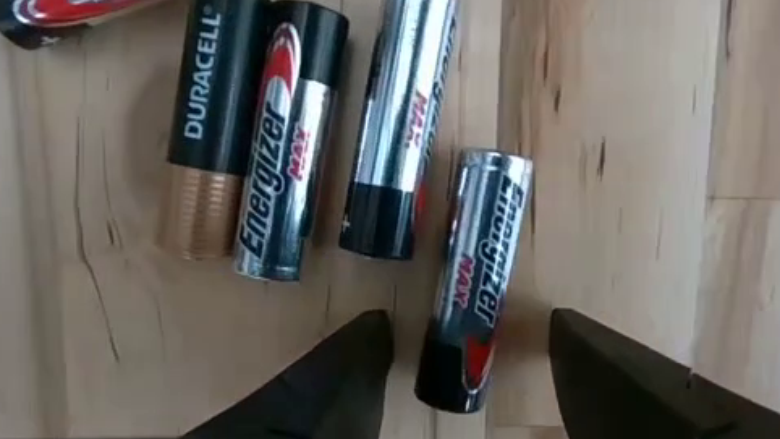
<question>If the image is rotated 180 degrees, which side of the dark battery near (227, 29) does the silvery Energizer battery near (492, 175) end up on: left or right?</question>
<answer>left</answer>
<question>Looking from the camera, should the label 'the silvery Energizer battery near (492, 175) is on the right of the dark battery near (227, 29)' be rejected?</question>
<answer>no</answer>
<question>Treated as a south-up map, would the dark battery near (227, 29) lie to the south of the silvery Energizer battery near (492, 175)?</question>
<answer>yes</answer>
